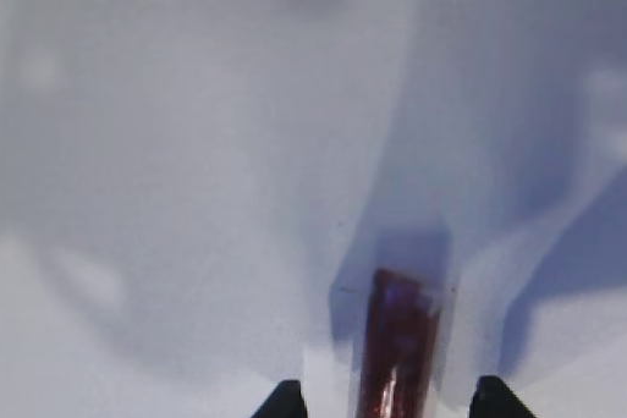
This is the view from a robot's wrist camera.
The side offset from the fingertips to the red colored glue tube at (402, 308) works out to 0.4 cm right.
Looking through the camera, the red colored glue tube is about 11.3 cm away.
